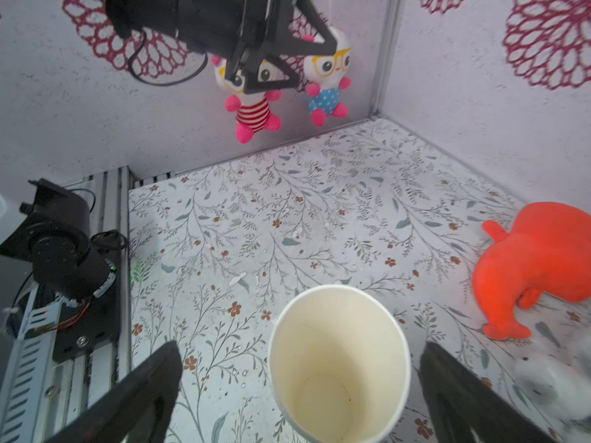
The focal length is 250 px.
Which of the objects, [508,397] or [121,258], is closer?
[508,397]

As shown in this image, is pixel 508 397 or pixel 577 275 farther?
pixel 577 275

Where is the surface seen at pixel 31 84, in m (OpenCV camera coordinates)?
(-0.471, -0.228, 0.450)

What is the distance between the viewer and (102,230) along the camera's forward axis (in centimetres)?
46.3

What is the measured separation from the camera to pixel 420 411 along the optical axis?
273mm

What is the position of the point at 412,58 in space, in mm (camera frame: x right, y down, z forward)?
(314, -409, 651)

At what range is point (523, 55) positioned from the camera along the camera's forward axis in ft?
1.47

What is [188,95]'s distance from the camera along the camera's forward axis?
0.57 meters

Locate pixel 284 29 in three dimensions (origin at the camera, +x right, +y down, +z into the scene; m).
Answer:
(-0.010, -0.169, 0.231)

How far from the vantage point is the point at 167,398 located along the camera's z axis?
9.0 cm

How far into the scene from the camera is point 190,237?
448mm

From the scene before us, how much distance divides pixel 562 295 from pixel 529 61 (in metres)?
0.40

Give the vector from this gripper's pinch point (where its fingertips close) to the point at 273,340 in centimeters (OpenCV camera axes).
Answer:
(-1.7, 2.0, 5.9)

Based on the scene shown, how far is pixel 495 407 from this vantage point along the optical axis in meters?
0.06

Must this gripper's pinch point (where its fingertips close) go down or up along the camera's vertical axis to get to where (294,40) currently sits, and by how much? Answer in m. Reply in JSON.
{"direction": "up", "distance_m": 0.213}

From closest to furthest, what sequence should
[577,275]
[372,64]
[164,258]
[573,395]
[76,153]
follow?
[573,395] < [577,275] < [164,258] < [76,153] < [372,64]

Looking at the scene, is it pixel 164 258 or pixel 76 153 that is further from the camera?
pixel 76 153

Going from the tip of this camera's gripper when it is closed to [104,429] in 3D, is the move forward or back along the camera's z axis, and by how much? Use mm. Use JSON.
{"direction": "back", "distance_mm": 34}

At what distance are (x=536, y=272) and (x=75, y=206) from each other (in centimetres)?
59.3

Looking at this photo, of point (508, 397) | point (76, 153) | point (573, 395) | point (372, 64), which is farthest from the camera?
point (372, 64)

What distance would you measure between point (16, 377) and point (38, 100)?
1.437 feet

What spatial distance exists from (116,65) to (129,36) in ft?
1.04

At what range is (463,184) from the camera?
1.726ft

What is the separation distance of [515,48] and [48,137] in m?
0.93

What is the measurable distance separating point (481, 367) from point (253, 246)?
0.35 m

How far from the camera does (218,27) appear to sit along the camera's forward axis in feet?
0.77

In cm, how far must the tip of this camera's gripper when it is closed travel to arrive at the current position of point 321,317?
10.1
